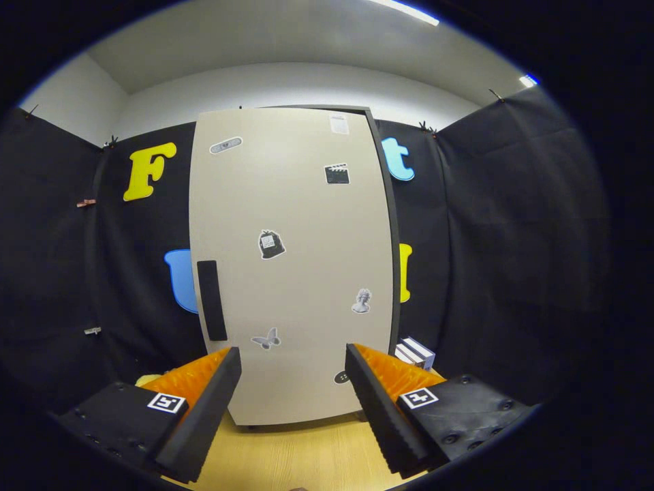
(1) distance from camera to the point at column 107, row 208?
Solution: about 626 mm
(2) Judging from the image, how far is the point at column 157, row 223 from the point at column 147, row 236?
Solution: about 80 mm
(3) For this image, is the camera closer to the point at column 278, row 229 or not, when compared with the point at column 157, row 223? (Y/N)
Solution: Y
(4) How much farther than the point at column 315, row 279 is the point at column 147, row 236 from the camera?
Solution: about 347 mm
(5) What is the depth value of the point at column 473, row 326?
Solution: about 859 mm
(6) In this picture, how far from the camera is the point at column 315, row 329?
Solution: about 330 mm
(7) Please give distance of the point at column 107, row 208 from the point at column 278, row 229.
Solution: about 965 mm
